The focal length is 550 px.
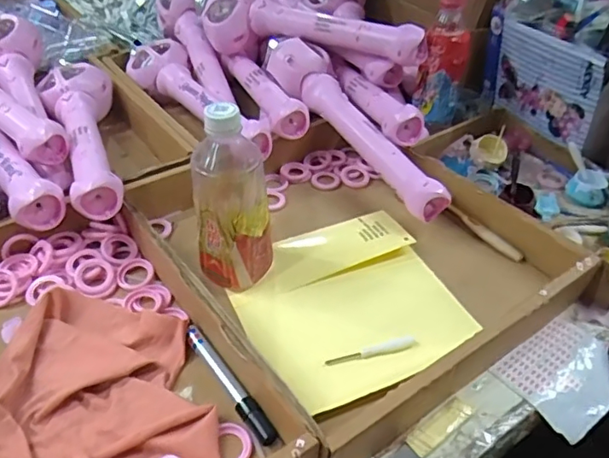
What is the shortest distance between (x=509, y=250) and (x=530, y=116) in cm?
24.2

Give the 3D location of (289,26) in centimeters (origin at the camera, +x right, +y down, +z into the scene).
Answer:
(-2.0, -27.7, 74.6)

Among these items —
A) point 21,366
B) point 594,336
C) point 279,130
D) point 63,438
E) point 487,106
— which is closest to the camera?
point 63,438

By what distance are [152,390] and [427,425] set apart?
0.227m

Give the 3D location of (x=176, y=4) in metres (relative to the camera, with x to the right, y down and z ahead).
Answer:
(-0.197, -0.343, 0.835)

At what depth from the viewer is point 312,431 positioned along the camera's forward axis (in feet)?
1.247

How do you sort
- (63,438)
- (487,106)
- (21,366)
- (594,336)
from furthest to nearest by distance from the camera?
(487,106) > (594,336) > (21,366) > (63,438)

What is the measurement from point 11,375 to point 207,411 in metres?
0.165

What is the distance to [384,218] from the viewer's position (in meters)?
0.628

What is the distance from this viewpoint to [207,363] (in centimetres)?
47.1

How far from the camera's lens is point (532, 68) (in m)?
0.711

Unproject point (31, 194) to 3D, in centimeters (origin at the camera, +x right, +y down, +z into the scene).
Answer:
(-25.6, -3.2, 51.0)

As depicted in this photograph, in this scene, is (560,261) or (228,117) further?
(560,261)

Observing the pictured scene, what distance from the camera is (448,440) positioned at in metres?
0.438

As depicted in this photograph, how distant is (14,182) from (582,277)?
562 millimetres

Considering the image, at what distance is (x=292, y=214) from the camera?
0.647 meters

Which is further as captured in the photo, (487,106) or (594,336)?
(487,106)

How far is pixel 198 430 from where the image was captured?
0.419 metres

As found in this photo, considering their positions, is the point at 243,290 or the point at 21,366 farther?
the point at 243,290

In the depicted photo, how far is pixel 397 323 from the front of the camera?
530 mm

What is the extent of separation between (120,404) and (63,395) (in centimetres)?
4.6

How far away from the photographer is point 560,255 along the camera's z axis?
1.874 ft

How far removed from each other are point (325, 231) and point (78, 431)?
320 mm
